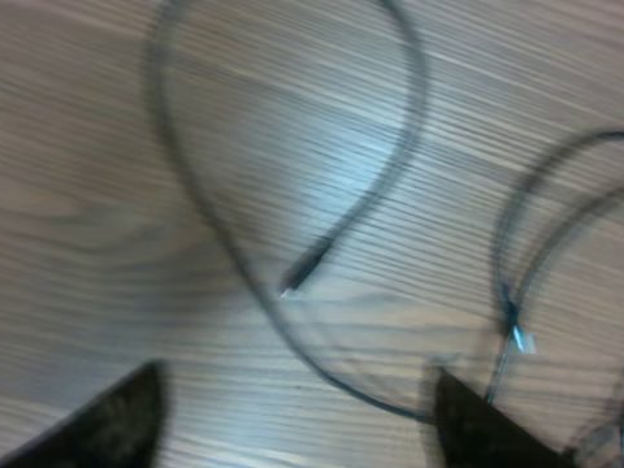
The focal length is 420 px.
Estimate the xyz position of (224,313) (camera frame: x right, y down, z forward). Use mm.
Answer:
(-51, 46, 243)

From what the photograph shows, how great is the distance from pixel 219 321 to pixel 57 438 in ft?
0.613

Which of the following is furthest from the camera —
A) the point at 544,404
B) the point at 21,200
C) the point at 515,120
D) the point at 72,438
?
the point at 544,404

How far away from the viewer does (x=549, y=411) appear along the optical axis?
0.940 ft

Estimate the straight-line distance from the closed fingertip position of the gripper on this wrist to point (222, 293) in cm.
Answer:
15.3

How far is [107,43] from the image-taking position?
0.208 meters

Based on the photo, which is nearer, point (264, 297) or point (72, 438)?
point (72, 438)

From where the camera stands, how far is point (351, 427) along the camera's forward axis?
0.269 meters

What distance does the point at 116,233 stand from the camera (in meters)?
0.226

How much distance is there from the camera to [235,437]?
0.260m

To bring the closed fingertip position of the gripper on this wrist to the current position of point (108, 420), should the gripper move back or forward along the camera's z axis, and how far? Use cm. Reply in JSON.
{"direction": "back", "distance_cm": 3.0}

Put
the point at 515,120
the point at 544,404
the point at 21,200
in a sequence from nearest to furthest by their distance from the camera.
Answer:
the point at 21,200, the point at 515,120, the point at 544,404

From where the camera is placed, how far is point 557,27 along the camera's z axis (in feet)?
0.775

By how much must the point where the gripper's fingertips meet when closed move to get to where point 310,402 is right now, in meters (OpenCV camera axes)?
(0.002, 0.071, 0.166)

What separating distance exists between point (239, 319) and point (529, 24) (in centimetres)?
23.2

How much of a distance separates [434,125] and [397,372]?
0.151 m

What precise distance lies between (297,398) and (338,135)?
159mm

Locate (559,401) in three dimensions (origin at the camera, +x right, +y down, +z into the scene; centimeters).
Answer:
(16.7, 11.3, 28.6)

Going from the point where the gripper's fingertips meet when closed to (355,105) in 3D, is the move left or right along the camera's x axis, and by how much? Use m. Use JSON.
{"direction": "right", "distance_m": 0.027}

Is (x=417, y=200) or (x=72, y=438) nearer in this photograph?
(x=72, y=438)

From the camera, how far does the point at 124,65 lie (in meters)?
0.211

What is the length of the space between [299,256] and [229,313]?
53 mm

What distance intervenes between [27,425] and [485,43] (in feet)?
1.116

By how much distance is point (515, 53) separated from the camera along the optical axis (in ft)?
0.775

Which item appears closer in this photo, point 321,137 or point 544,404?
point 321,137

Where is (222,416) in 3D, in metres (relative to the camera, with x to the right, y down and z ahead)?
(-0.055, 0.112, 0.256)

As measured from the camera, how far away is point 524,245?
260mm
